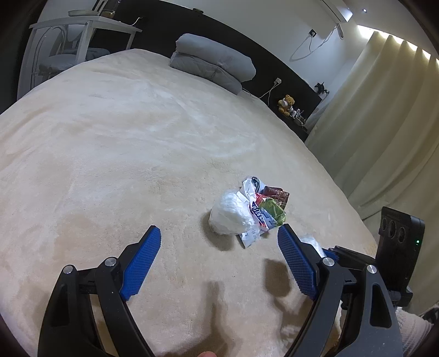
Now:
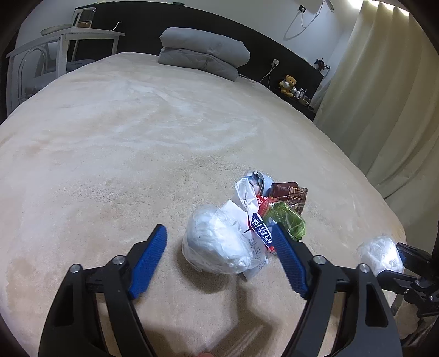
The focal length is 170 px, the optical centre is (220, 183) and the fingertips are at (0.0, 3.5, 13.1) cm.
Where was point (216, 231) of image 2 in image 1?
[237, 202]
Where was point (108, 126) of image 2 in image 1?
[143, 124]
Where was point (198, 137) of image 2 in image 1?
[213, 146]
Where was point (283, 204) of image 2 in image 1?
[272, 200]
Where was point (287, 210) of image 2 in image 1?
[274, 204]
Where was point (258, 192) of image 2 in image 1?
[255, 190]
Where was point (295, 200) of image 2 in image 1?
[279, 199]
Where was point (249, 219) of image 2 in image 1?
[250, 205]
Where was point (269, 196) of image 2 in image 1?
[262, 194]
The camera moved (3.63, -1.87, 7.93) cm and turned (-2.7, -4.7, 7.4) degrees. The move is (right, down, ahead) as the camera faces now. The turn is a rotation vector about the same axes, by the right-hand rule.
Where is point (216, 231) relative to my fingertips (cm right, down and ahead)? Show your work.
Same point in image 1: (237, 202)
Lens distortion: small
Without the rotation = (237, 202) rotated by (2.7, 4.7, -7.4) degrees = (253, 191)
Parallax in y = 191 - 231 = -40 px
Pixels from centre = 191 - 183 = 8 px
Depth = (focal length * move down - pixels from centre * move ahead) / parallax = (170 * (-1.87) - 8 * 7.93) / (-40) = (-317.9 - 63.44) / (-40) = -381.34 / (-40) = 9.5 cm
Right of the camera = (x - centre x) * depth / focal length = (216 - 220) * 9.5 / 170 = -0.2 cm
Down from the camera = (y - centre y) * depth / focal length = (231 - 183) * 9.5 / 170 = 2.7 cm
Offset = (right, down, depth) - fingertips = (-0.2, 2.7, 9.5) - (0.0, 3.5, 13.1) = (-0.2, -0.8, -3.6) cm
Between the fingers? maybe
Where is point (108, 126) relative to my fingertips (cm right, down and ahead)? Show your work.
Same point in image 1: (143, 124)
Lens distortion: too large to triangulate
Depth ~ 20.7 cm
Right of the camera ~ -17.1 cm
Down from the camera ~ -8.6 cm
Offset = (right, down, depth) - fingertips = (-17.1, -8.6, 20.7) - (0.0, 3.5, 13.1) = (-17.1, -12.1, 7.6) cm
Between the fingers? no
